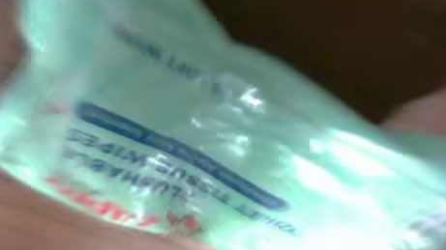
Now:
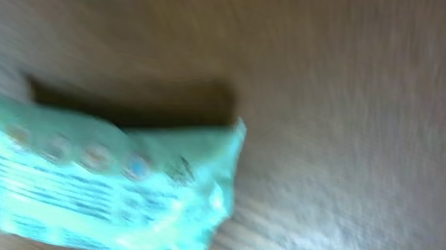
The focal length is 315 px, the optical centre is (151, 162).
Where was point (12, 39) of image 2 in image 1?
out of view
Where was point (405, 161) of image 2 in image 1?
out of view
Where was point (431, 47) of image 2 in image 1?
out of view
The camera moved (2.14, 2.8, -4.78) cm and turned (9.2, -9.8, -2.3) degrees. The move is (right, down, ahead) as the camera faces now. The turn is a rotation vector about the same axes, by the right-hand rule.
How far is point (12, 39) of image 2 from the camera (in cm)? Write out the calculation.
In image 1: out of view, so can't triangulate
Depth ≈ 14.7 cm
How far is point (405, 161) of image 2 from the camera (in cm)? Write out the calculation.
In image 1: out of view, so can't triangulate
Depth ≈ 12.8 cm
